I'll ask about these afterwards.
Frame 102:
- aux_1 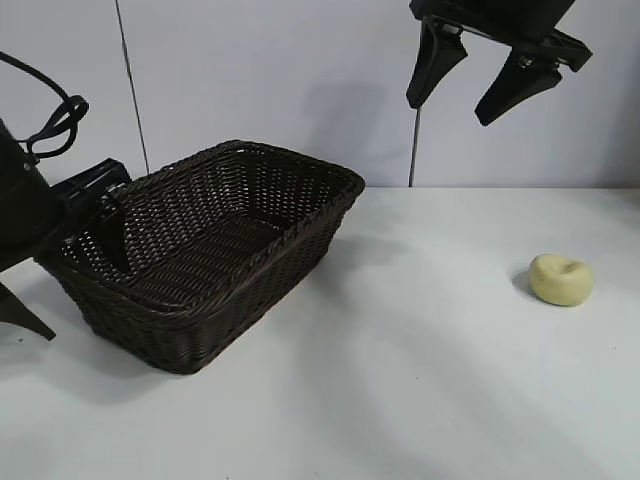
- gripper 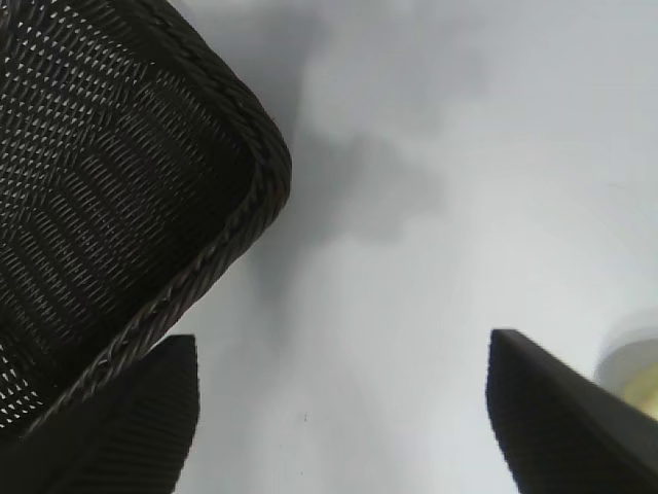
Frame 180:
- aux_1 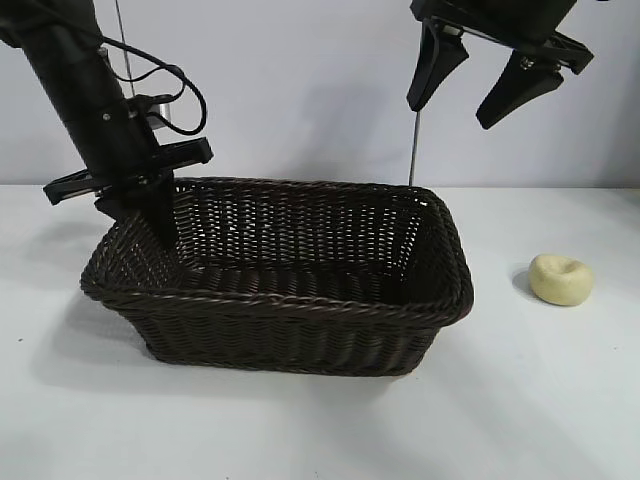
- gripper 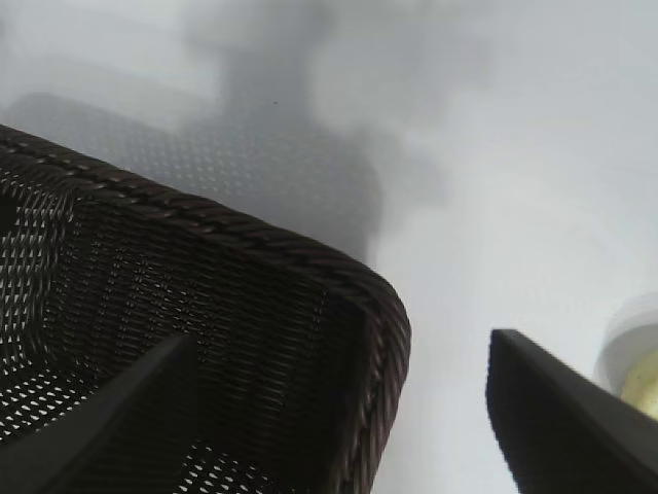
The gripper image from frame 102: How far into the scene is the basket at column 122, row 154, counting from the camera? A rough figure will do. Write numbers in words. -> Fourteen inches.
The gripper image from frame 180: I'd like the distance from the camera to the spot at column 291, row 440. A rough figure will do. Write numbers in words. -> Twelve inches.
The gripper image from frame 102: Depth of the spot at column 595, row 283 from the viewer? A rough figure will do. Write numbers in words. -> Eleven inches.
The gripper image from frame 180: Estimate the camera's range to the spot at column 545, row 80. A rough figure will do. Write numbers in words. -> Twelve inches.
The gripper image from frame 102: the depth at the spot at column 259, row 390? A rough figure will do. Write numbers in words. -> Thirteen inches.
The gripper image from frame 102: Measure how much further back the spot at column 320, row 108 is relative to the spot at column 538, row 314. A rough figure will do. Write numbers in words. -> Two inches.
